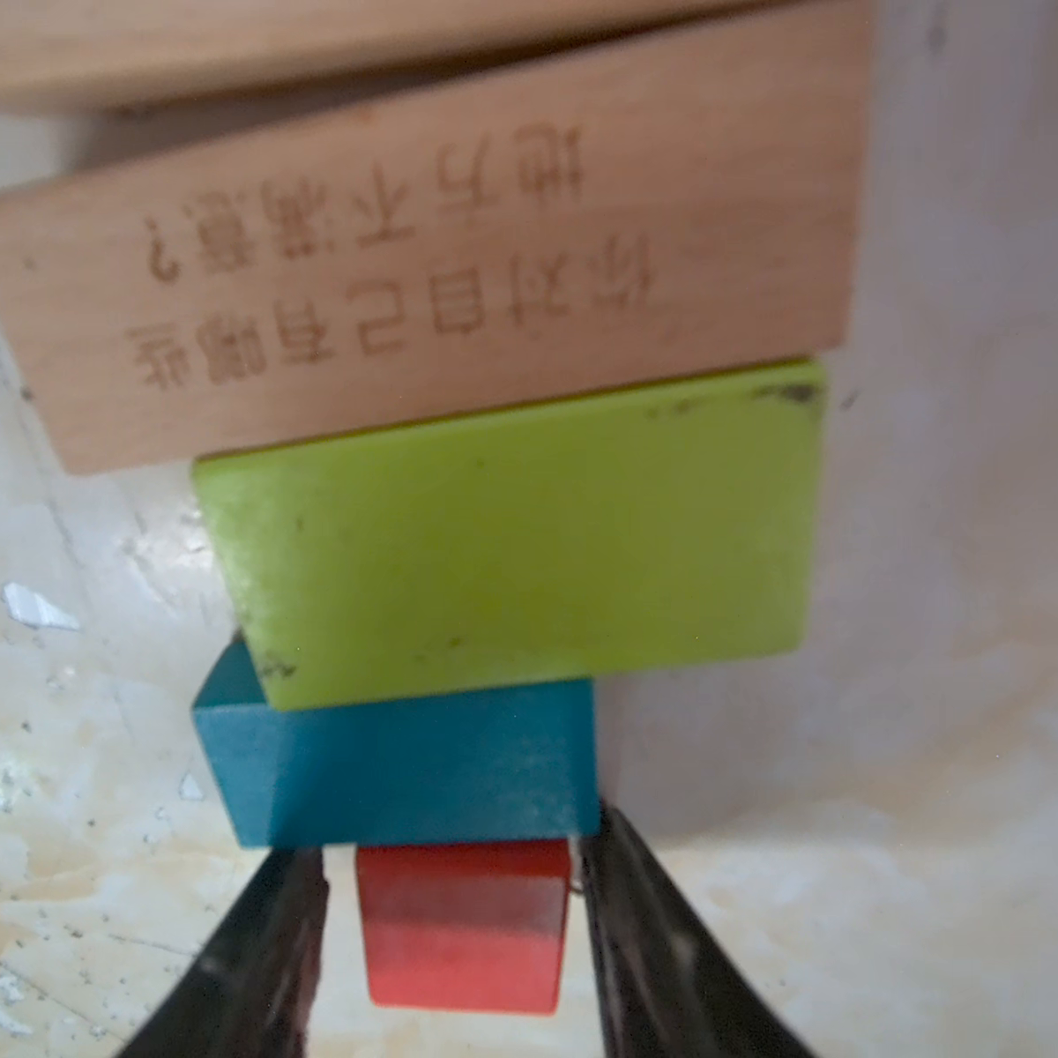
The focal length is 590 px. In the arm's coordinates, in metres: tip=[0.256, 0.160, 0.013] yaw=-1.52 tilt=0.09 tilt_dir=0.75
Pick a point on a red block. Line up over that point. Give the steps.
Red block: at (465, 926)
Going straight down, the gripper lands at: (460, 852)
Offset right in the picture ≈ 0.002 m
Offset up in the picture ≈ -0.001 m
Picture right, in the arm's axes = (cos(yaw), sin(yaw)) = (cos(-1.52), sin(-1.52)) = (0.051, -0.999)
Picture up, in the arm's axes = (-sin(yaw), cos(yaw)) = (0.999, 0.051)
Move = offset right × picture right + offset up × picture up = 0.002 × (0.051, -0.999) + (-0.001) × (0.999, 0.051) = (-0.001, -0.002) m
New position = tip + move = (0.256, 0.160) + (-0.001, -0.002) = (0.255, 0.158) m
Length of the move = √((-0.001)² + (-0.002)²) = 0.002 m
Lined up before the move (within 0.02 m)? 0.002 < 0.02, so yes
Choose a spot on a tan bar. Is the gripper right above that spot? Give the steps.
Tan bar: at (406, 274)
Going straight down, the gripper lands at: (460, 852)
Offset right in the picture ≈ -0.005 m
Offset up in the picture ≈ 0.081 m
Picture right, in the arm's axes = (cos(yaw), sin(yaw)) = (cos(-1.52), sin(-1.52)) = (0.051, -0.999)
Picture up, in the arm's axes = (-sin(yaw), cos(yaw)) = (0.999, 0.051)
Move = offset right × picture right + offset up × picture up = -0.005 × (0.051, -0.999) + 0.081 × (0.999, 0.051) = (0.081, 0.009) m
New position = tip + move = (0.256, 0.160) + (0.081, 0.009) = (0.337, 0.169) m
Length of the move = √(0.081² + 0.009²) = 0.081 m
Lined up (within 0.02 m)? 0.081 ≥ 0.02, so no
